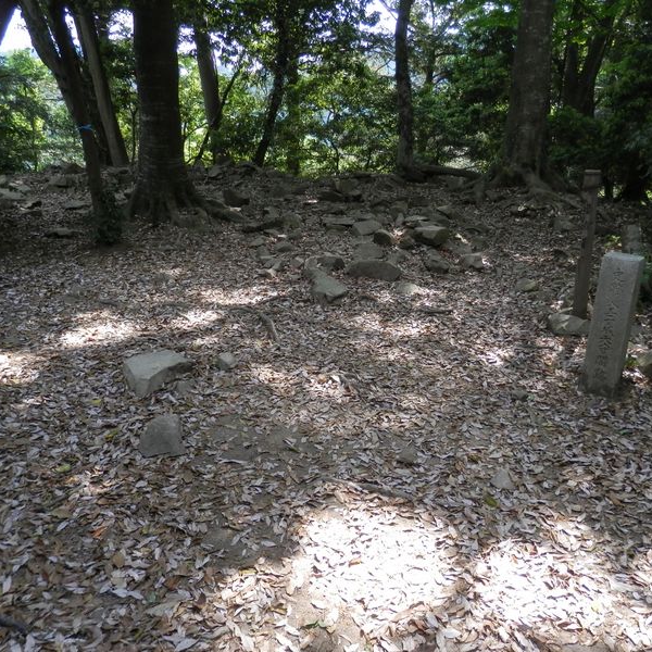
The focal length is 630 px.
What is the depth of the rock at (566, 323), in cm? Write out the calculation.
Edge pixels: (547, 322), (589, 325)
Real size ~ 32.4 cm
Size in pixels = sqrt((589 - 547)**2 + (325 - 322)**2) = 42 px
Depth = focal length * real size / size in pixels = 630 * 32.4 / 42 = 486.0 cm
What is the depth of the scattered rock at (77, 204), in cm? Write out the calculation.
Edge pixels: (62, 205), (89, 205)
Real size ~ 38.9 cm
Size in pixels = 89 - 62 = 27 px
Depth = focal length * real size / size in pixels = 630 * 38.9 / 27 = 907.7 cm
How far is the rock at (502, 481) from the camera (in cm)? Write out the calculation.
Edge pixels: (490, 482), (514, 482)
Real size ~ 10.6 cm
Size in pixels = 514 - 490 = 24 px
Depth = focal length * real size / size in pixels = 630 * 10.6 / 24 = 278.2 cm
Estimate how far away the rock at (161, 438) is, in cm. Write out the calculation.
Edge pixels: (138, 447), (184, 447)
Real size ~ 23.0 cm
Size in pixels = 184 - 138 = 46 px
Depth = focal length * real size / size in pixels = 630 * 23.0 / 46 = 315.0 cm
